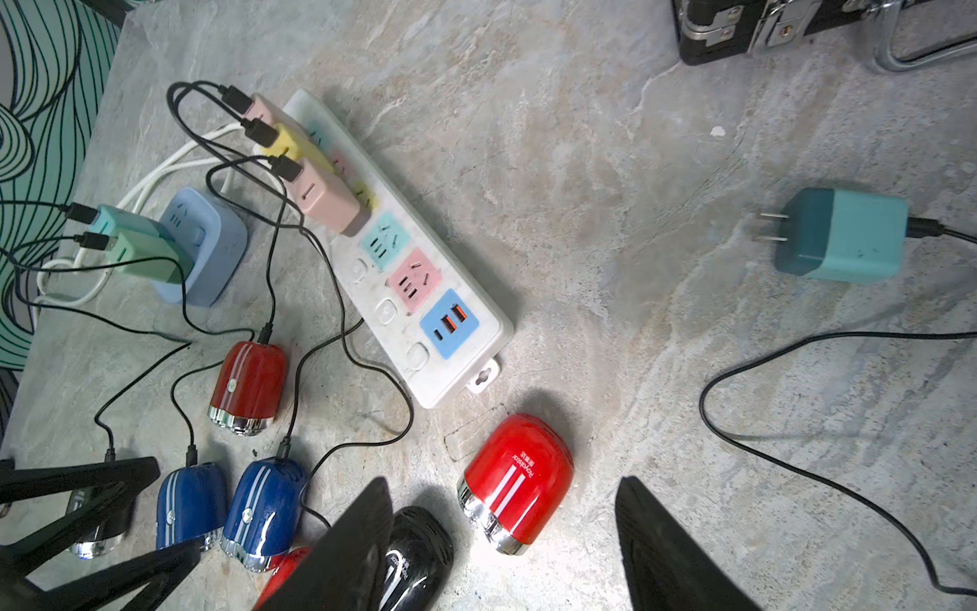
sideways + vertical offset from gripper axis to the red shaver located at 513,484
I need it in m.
right by 0.009; down by 0.094

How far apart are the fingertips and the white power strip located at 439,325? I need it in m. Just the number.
0.152

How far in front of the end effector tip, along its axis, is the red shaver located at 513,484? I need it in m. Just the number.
0.075

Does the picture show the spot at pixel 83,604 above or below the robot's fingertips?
below

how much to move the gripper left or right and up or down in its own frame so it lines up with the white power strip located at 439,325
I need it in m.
left by 0.041; down by 0.032

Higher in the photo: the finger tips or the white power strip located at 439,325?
the white power strip located at 439,325

